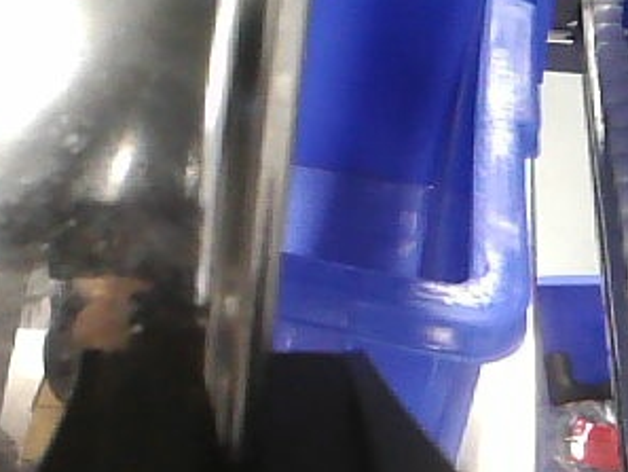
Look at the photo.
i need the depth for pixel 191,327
5.5 in.

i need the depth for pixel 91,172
5.7 in.

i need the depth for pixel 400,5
24.0 in.

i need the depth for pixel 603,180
27.4 in.

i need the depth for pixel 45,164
5.8 in.

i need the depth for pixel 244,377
4.5 in.

